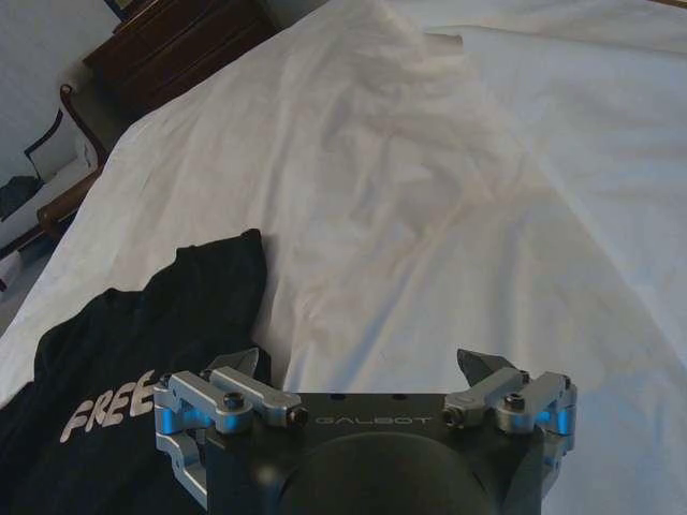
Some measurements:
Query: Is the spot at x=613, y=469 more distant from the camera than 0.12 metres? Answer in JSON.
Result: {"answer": true}
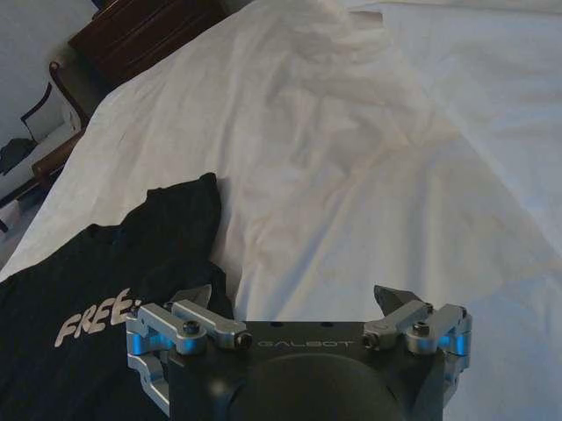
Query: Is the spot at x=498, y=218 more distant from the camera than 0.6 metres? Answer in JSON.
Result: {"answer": false}
